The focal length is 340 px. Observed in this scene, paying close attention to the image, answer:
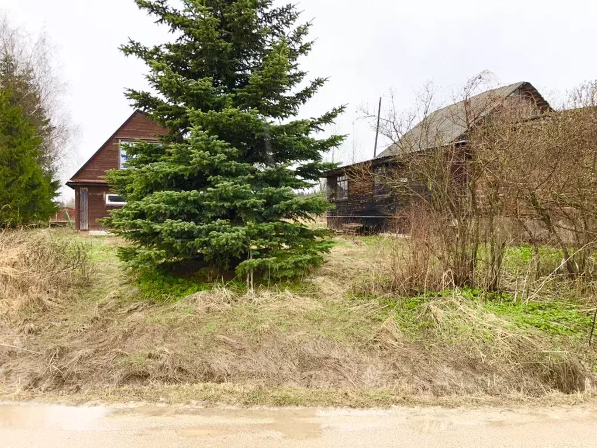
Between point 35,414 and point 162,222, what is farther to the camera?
point 162,222

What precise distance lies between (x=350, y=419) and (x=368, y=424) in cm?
16

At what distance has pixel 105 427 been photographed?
276 cm

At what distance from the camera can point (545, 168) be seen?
548 cm

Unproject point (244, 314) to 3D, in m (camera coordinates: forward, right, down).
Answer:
(5.09, -0.82, 1.36)

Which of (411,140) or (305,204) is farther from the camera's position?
(411,140)

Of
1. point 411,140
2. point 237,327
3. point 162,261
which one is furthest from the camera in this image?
point 411,140

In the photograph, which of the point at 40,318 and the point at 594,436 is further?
the point at 40,318

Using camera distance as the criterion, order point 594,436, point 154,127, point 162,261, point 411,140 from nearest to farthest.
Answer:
point 594,436
point 162,261
point 411,140
point 154,127

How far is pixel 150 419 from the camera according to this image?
285 centimetres

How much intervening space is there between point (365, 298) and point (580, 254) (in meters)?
3.66

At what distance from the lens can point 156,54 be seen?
20.8 ft

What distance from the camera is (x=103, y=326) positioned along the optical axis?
4972mm

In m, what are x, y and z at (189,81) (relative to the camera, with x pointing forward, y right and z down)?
(5.84, -1.89, -2.47)

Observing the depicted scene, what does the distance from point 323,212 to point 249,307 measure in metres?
2.31

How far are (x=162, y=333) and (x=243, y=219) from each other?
221 centimetres

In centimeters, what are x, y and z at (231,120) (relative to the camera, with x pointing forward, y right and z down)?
(560, -111, -172)

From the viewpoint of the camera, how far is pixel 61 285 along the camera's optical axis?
20.5ft

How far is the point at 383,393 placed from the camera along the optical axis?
3.28m

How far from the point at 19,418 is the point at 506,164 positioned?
673 cm

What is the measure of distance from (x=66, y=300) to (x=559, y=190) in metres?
8.59

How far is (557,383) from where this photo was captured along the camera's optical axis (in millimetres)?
3491

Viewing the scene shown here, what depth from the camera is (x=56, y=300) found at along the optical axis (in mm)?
5838
